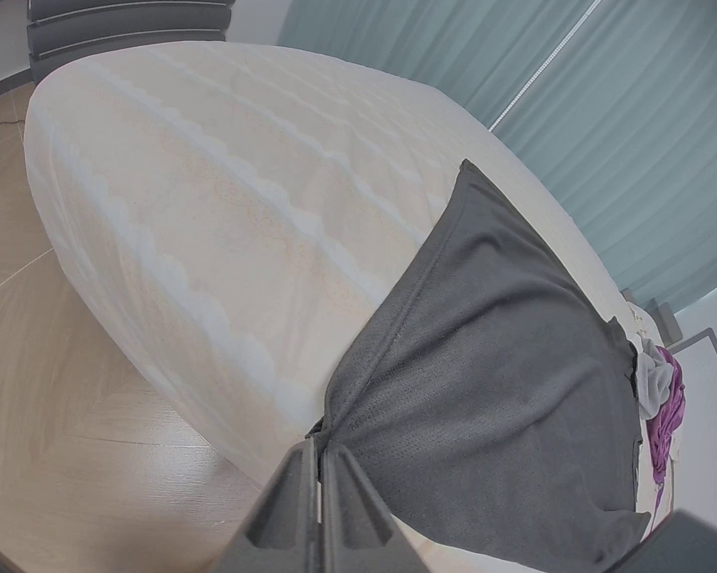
Q: Which has the larger depth value, the spot at (458, 435) or the spot at (474, 265)?
A: The spot at (474, 265) is more distant.
Q: What distance is the spot at (340, 222) from the camera at?
A: 165 mm, roughly.
Q: The spot at (340, 222) and the spot at (458, 435): distance?
A: It's about 144 mm.
Q: How far are the spot at (399, 141) and the spot at (451, 222) from each other?
A: Roughly 145 mm.
Q: Give the depth of the spot at (93, 255) relative to the camera.
A: Close to 131 mm.
Q: What's the range from the camera to the spot at (451, 222)?
A: About 238 mm from the camera.
Q: From where this photo was taken, how far away is the spot at (395, 395)?
A: Its depth is about 123 mm.
Q: Camera-to-spot at (399, 141) range?
A: About 309 mm from the camera.
